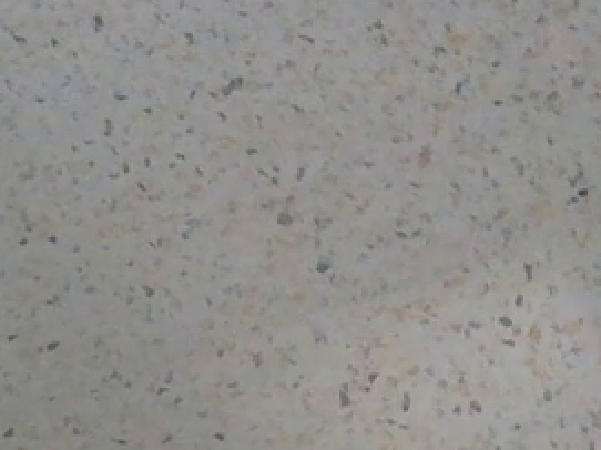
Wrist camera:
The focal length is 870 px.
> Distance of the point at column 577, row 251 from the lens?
24.7 cm.
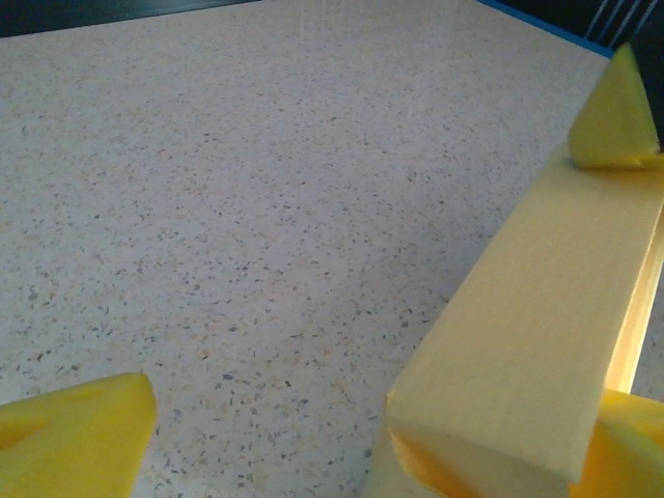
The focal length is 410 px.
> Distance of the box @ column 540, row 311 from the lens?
9.3 cm.
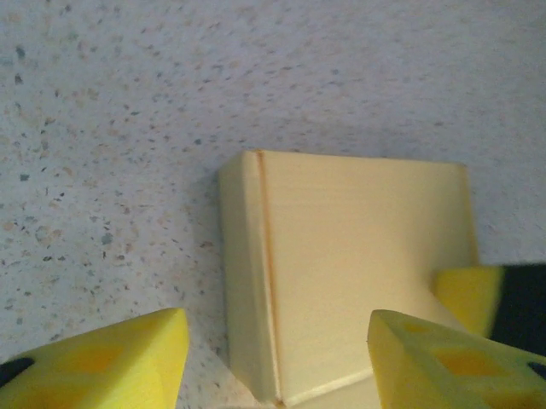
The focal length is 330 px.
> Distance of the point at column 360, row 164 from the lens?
16.5 cm.
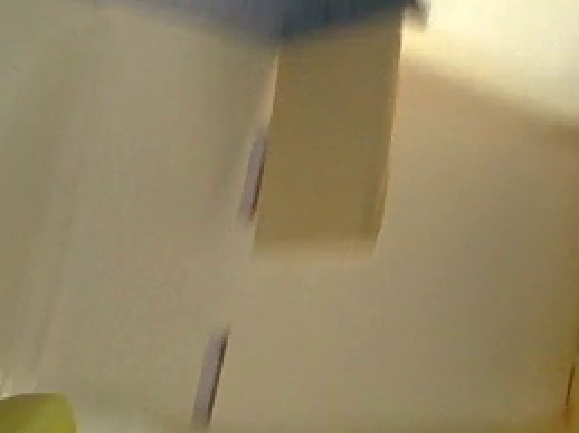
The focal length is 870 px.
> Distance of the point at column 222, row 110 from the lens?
18.3 cm.
